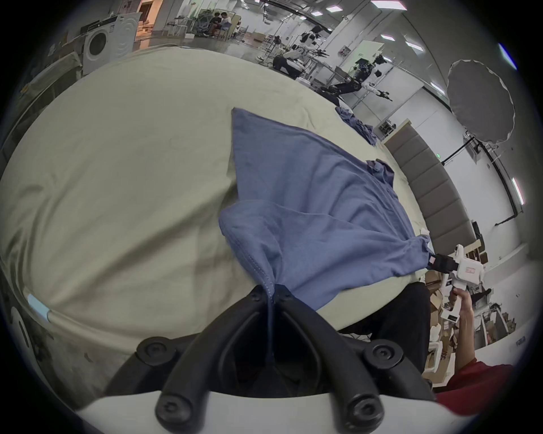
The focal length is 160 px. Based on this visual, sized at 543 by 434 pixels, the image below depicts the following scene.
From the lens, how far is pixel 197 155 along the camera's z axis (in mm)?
185

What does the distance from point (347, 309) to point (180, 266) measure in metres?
0.221

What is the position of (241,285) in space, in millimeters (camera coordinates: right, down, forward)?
(-29, 65, 144)

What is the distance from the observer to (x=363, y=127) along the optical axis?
2.394 ft

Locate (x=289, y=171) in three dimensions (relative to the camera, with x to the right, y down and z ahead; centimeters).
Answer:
(2.7, -7.1, 23.9)

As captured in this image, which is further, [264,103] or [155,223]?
[264,103]

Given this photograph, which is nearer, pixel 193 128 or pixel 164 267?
pixel 164 267

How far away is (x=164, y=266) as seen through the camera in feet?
0.387

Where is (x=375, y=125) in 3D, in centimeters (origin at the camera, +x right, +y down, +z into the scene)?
(189.4, -167.8, 222.0)

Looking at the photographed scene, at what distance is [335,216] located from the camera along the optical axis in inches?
9.77

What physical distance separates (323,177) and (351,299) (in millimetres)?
210

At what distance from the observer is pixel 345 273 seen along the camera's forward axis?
0.668 feet

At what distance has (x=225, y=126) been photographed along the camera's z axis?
9.28 inches

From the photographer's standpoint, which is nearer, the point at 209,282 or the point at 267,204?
the point at 209,282

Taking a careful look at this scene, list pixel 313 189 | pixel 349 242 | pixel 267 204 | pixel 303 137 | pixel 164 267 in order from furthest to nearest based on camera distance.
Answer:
pixel 303 137 → pixel 313 189 → pixel 349 242 → pixel 267 204 → pixel 164 267

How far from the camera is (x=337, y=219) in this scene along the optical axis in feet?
0.748

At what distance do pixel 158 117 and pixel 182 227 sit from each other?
0.198 m

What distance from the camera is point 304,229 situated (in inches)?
7.78

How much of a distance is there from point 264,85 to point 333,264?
0.579 m

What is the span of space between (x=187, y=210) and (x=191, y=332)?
4.60 inches

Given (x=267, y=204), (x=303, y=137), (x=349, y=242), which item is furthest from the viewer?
(x=303, y=137)

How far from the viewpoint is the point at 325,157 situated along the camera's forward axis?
0.315 meters

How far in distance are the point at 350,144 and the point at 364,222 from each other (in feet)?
1.281
